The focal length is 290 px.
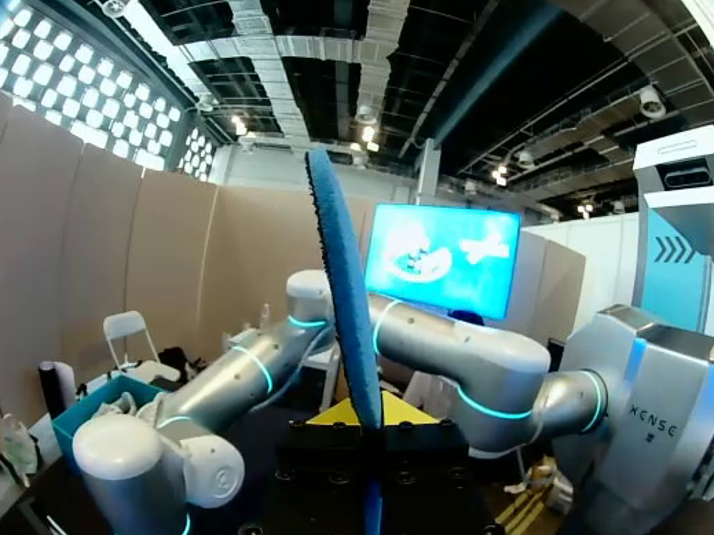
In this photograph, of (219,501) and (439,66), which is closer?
(219,501)

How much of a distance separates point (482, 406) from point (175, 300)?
2719 millimetres

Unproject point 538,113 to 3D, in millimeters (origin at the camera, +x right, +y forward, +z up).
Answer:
(3291, 4065, 2928)

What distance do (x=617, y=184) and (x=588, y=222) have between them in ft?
14.30

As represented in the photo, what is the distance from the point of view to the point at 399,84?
5.02m

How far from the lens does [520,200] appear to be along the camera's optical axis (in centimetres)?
734.9

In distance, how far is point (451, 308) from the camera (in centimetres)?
173.4

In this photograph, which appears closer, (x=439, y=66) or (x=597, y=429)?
(x=597, y=429)

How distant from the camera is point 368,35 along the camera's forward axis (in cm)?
302.6

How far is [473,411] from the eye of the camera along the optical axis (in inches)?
13.30

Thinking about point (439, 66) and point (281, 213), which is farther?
point (439, 66)

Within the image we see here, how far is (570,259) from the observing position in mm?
2285

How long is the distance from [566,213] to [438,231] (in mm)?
7345

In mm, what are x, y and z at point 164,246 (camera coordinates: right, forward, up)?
(-1719, 2180, 203)

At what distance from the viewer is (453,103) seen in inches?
188.28

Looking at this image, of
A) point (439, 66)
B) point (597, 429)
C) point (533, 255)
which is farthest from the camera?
point (439, 66)

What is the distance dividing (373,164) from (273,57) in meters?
4.49

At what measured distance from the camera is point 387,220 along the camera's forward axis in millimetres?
2053

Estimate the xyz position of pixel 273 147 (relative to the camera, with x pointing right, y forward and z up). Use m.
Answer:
(-2.445, 7.667, 3.456)

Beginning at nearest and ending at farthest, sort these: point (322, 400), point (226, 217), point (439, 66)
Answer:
1. point (322, 400)
2. point (226, 217)
3. point (439, 66)

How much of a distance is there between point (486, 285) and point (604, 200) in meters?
6.90

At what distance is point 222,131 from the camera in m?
6.95

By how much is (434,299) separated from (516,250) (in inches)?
23.96
